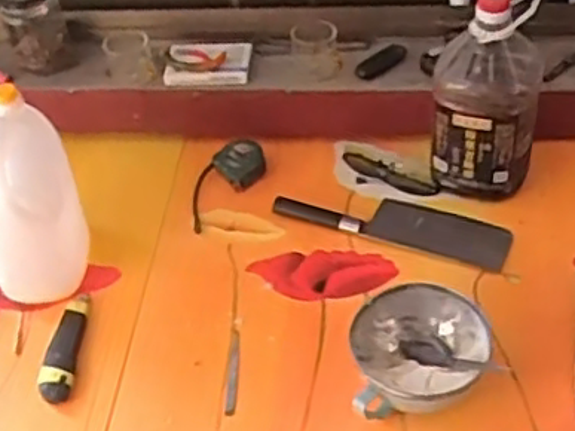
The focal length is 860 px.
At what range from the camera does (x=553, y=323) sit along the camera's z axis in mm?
989

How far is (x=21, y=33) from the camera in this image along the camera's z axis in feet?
3.960

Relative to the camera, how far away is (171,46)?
1.260m

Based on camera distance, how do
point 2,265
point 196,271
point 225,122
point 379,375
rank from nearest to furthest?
point 379,375 < point 2,265 < point 196,271 < point 225,122

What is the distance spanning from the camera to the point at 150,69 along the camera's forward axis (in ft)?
3.925

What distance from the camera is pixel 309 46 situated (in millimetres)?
1210

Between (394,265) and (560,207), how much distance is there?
220 mm

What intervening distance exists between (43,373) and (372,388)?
0.373 m

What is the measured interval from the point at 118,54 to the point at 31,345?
435 mm

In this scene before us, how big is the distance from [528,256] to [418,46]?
350mm

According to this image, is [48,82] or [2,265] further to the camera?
[48,82]

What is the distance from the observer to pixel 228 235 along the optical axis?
1.147 meters

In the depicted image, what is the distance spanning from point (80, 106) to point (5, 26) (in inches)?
5.84

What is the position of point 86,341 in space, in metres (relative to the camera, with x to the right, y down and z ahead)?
(-0.236, 0.148, 0.996)

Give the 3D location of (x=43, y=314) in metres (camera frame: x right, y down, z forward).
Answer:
(-0.295, 0.119, 1.025)

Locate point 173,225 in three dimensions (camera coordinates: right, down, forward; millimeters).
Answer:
(-156, 13, 1164)

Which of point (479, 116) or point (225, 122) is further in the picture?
point (225, 122)

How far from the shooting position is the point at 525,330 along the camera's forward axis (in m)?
0.978

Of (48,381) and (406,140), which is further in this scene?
(406,140)

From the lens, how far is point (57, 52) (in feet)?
3.988

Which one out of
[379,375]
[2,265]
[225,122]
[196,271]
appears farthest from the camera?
[225,122]

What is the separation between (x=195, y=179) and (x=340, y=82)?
0.247m

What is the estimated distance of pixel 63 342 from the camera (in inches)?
38.36
